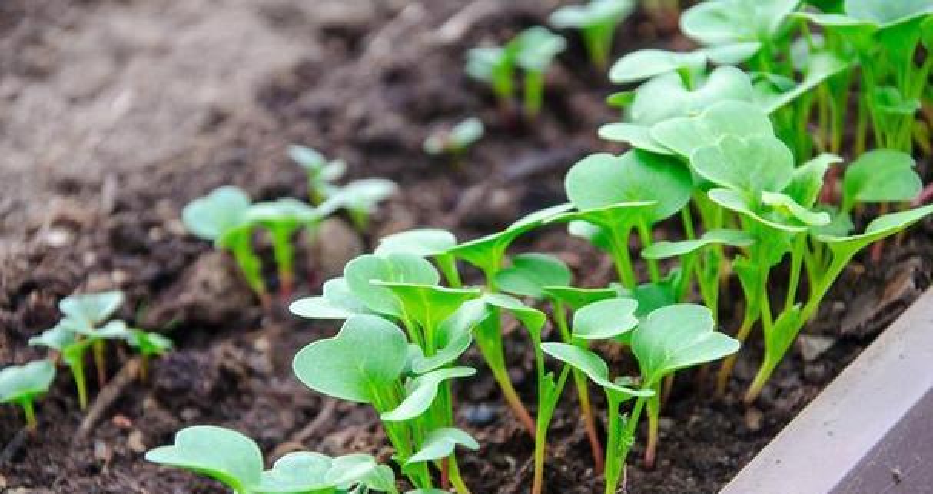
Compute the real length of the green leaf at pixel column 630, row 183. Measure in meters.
0.029 meters

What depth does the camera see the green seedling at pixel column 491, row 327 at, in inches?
17.3 inches

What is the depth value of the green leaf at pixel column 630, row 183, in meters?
0.436 meters

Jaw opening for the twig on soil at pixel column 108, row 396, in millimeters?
5 millimeters

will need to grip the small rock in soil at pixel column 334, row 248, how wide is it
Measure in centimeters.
1.2 centimeters

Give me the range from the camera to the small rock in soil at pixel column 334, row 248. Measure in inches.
21.6 inches

